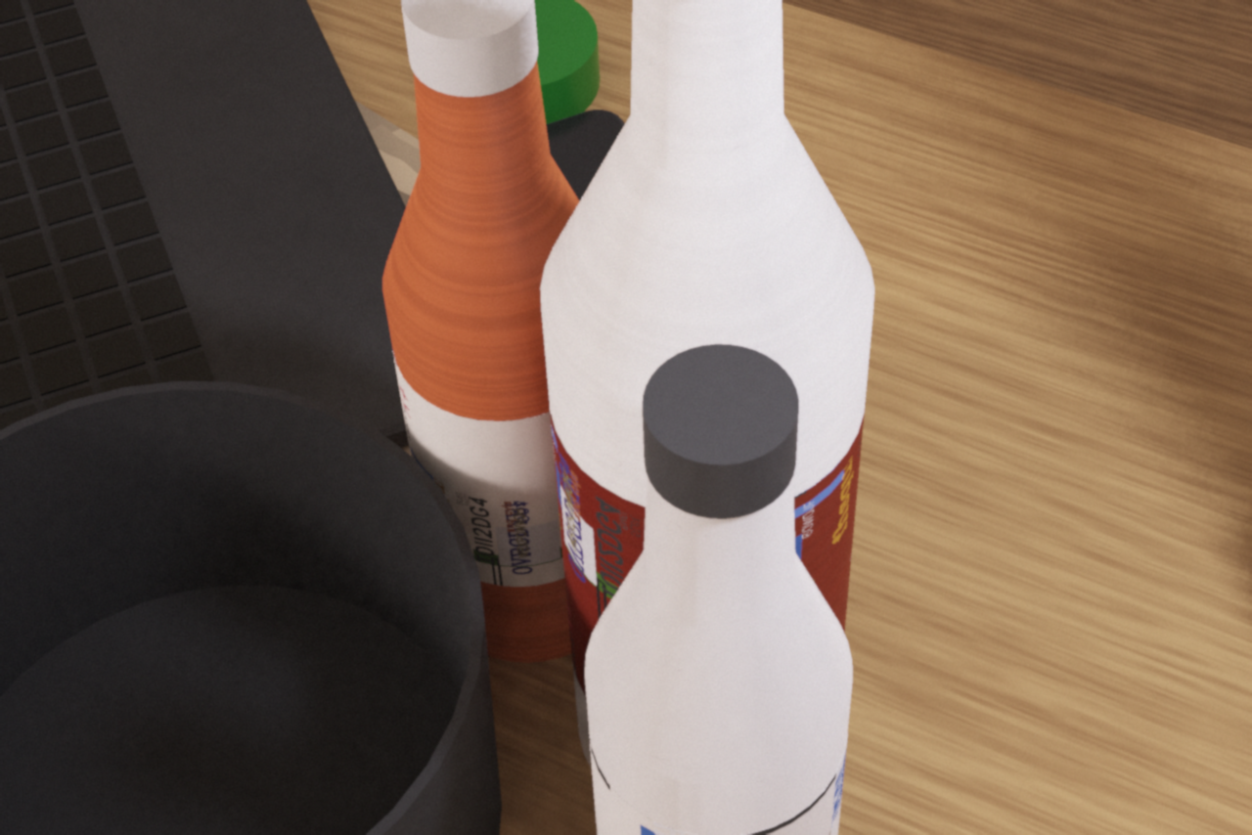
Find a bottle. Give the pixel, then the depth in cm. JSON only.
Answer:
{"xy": [718, 624], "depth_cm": 44.2}

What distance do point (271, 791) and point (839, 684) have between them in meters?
0.214

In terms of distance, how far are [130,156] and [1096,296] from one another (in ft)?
1.130

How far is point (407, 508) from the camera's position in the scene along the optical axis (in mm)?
594

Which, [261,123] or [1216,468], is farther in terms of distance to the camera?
[261,123]

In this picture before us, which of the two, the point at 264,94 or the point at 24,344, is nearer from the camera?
the point at 24,344

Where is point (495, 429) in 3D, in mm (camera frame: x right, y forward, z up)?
(-34, 562, -3)

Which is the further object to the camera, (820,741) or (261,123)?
(261,123)

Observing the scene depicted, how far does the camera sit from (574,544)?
537 millimetres

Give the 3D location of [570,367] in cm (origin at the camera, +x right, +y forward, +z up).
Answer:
(-1.2, 47.9, 1.1)

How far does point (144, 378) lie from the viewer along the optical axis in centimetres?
70.7

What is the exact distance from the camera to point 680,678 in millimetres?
452

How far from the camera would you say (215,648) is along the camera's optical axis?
650 mm

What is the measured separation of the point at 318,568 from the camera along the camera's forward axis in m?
0.651

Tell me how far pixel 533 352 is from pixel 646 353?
0.272 feet

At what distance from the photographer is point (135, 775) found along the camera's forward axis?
0.623m

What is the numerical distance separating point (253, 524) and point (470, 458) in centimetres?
9.9

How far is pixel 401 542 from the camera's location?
611 millimetres
